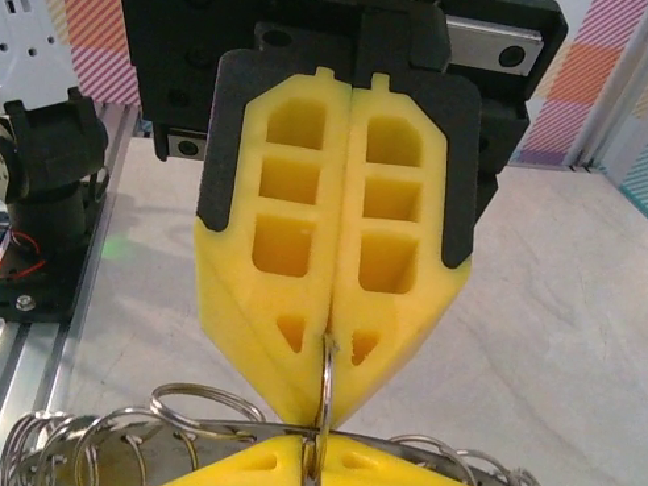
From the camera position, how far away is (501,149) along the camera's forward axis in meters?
0.14

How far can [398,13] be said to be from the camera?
111 millimetres

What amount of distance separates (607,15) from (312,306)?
85.5 centimetres

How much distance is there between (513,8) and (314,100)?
5.8 centimetres

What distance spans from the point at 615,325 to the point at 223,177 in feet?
1.82

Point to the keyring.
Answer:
(327, 374)

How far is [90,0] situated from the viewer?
0.63m

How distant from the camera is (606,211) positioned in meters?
0.73

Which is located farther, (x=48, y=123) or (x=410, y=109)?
(x=48, y=123)

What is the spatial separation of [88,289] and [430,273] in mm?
419

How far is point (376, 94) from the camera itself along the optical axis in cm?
10.1

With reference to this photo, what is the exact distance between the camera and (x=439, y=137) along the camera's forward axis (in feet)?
0.33

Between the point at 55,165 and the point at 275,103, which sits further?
the point at 55,165

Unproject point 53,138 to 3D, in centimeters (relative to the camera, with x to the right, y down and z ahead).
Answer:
(-20.4, -7.8, 38.3)

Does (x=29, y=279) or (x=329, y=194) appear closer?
(x=329, y=194)

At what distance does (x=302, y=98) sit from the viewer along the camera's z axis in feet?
0.32

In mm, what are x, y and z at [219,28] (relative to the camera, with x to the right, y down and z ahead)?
(-23, -47, 115)

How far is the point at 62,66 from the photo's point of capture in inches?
14.97
